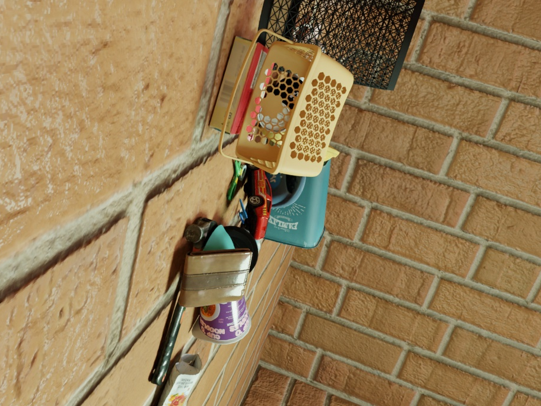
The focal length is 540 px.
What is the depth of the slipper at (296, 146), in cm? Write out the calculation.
Opposite edges: (257, 140), (330, 147)
True span parallel to the image plane ≈ 16.9 cm
Apparent span = √((330 - 257)² + (147 - 140)²) = 73 px
Depth = focal length × true span / apparent span = 540 × 16.9 / 73 = 125.0 cm
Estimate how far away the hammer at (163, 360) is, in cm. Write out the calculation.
Opposite edges: (205, 217), (149, 379)
True span parallel to the image plane ≈ 31.0 cm
Apparent span = √((205 - 149)² + (379 - 217)²) = 171 px
Depth = focal length × true span / apparent span = 540 × 31.0 / 171 = 97.9 cm
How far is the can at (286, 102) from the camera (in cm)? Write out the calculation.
Opposite edges: (293, 74), (272, 131)
True span parallel to the image plane ≈ 12.8 cm
Apparent span = √((293 - 272)² + (131 - 74)²) = 61 px
Depth = focal length × true span / apparent span = 540 × 12.8 / 61 = 113.3 cm
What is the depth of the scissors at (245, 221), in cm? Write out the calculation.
Opposite edges: (239, 201), (260, 247)
True span parallel to the image plane ≈ 11.7 cm
Apparent span = √((260 - 239)² + (247 - 201)²) = 51 px
Depth = focal length × true span / apparent span = 540 × 11.7 / 51 = 123.9 cm
